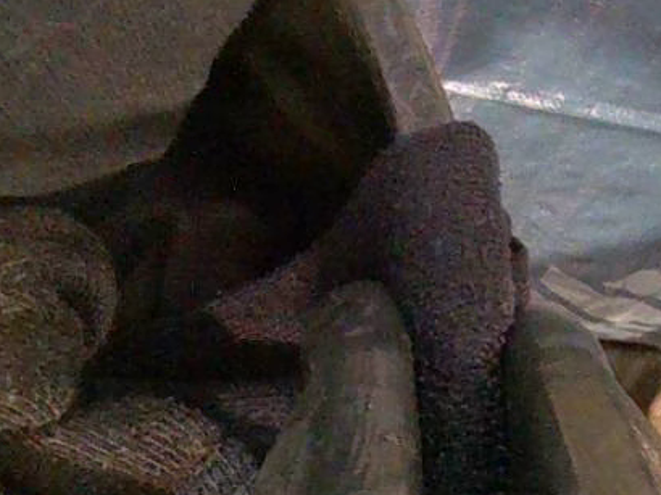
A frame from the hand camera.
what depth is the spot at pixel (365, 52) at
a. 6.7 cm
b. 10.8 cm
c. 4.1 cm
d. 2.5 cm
b
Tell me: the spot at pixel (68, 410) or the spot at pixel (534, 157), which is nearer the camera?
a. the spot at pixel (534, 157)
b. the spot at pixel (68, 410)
b
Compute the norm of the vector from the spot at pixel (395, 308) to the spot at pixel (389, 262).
0.9 cm.
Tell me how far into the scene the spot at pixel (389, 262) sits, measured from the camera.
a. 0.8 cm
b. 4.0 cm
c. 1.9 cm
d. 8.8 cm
d
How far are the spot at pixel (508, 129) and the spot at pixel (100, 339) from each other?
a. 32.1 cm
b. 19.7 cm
a
